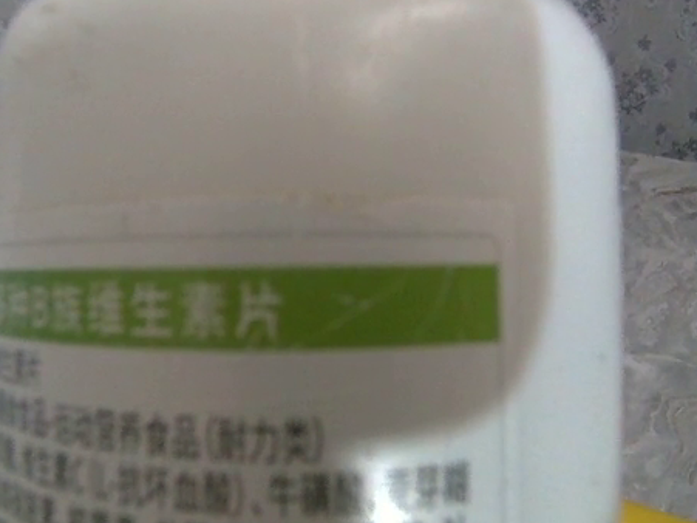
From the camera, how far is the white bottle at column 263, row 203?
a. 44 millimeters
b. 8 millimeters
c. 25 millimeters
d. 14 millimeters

a. 44 millimeters

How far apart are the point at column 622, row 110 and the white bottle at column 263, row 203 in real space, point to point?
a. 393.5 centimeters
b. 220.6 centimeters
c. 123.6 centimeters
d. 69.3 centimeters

d. 69.3 centimeters

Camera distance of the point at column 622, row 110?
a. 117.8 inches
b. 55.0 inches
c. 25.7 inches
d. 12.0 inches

c. 25.7 inches

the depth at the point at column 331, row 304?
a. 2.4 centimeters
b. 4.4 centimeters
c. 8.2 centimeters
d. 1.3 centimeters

b. 4.4 centimeters

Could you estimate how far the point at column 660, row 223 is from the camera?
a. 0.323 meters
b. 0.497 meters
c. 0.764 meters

b. 0.497 meters

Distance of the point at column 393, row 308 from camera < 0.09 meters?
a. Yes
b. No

a. Yes

